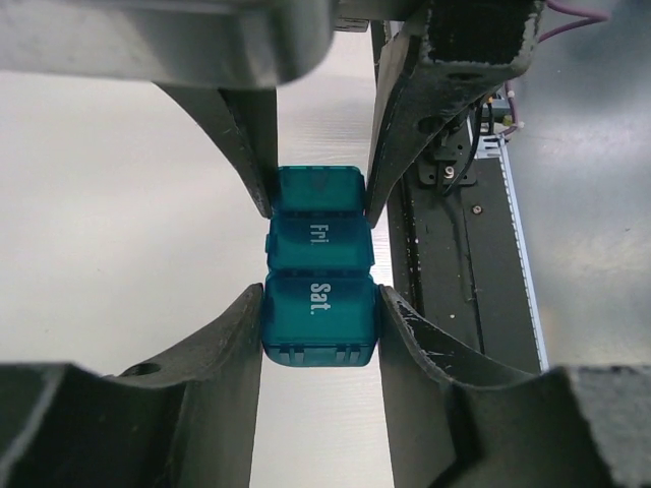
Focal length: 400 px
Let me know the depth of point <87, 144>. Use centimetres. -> about 46 centimeters
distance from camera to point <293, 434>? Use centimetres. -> about 38 centimeters
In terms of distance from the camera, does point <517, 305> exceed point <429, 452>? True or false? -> true
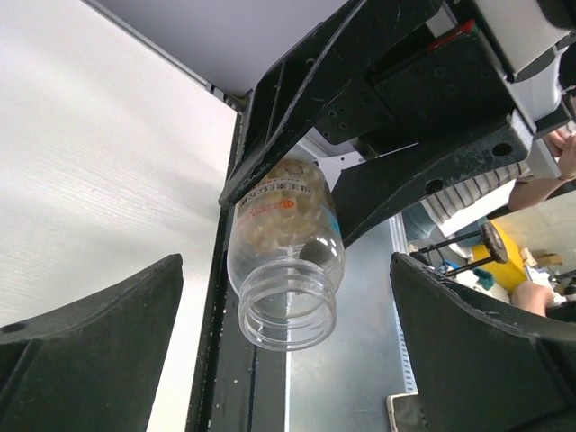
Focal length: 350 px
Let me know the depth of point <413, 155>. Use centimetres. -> about 18 centimeters
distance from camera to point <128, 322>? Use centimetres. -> about 10 centimeters
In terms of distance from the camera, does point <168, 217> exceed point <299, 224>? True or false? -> true
